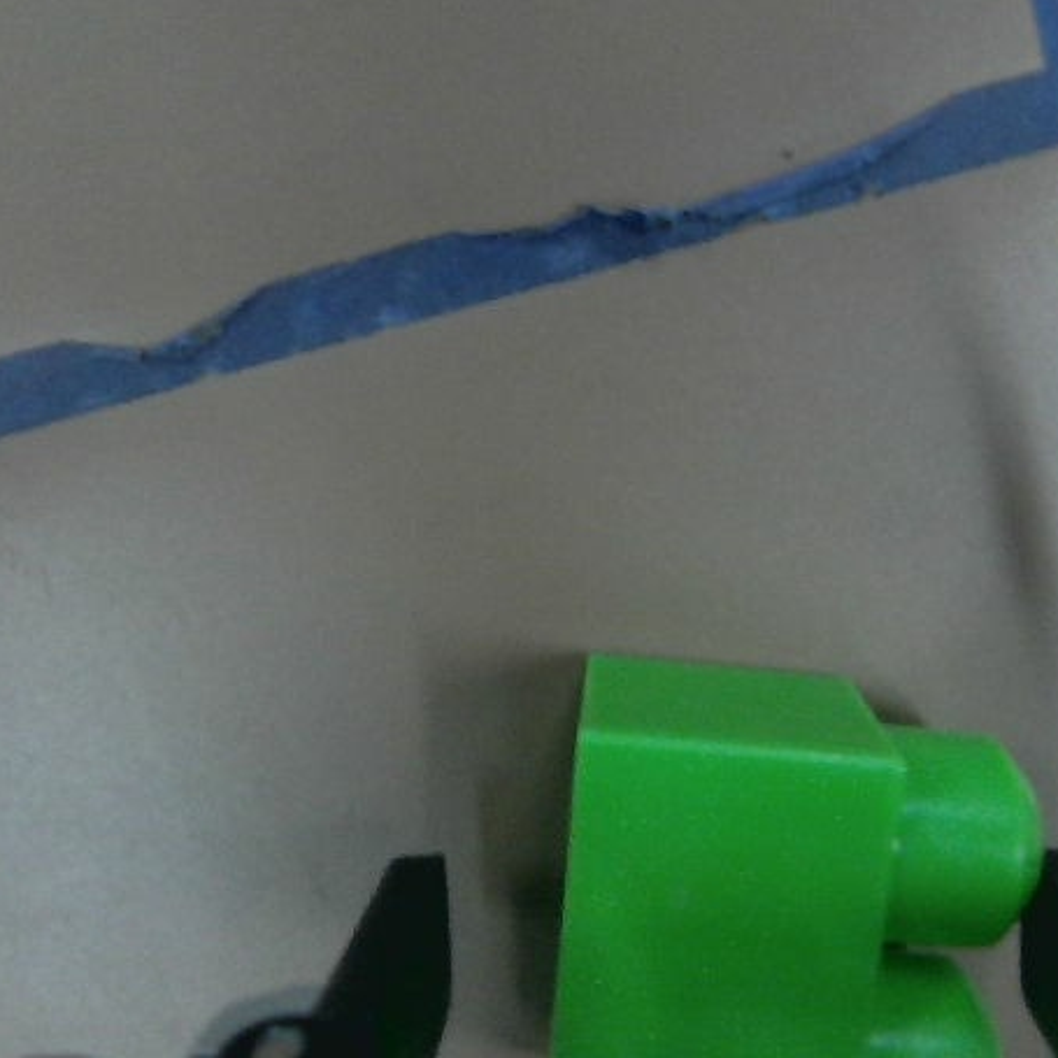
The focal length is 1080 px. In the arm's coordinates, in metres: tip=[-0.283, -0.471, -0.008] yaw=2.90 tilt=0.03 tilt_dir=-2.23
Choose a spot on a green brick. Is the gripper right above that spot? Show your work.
Green brick: pixel (717, 852)
Where the gripper would land: (730, 889)
Error right in the picture ≈ -0.004 m
Error up in the picture ≈ 0.020 m
Picture right, in the arm's axes = (cos(yaw), sin(yaw)) = (cos(2.90), sin(2.90)) = (-0.971, 0.239)
Picture up, in the arm's axes = (-sin(yaw), cos(yaw)) = (-0.239, -0.971)
Move = error right * picture right + error up * picture up = -0.004 * (-0.971, 0.239) + 0.020 * (-0.239, -0.971) = (-0.001, -0.020) m
Target = tip + move = (-0.283, -0.471) + (-0.001, -0.020) = (-0.284, -0.491) m
Distance to move = sqrt((-0.001)^2 + (-0.020)^2) = 0.02002 m
Lined up (within 0.02 m)? 0.02002 >= 0.02, so no
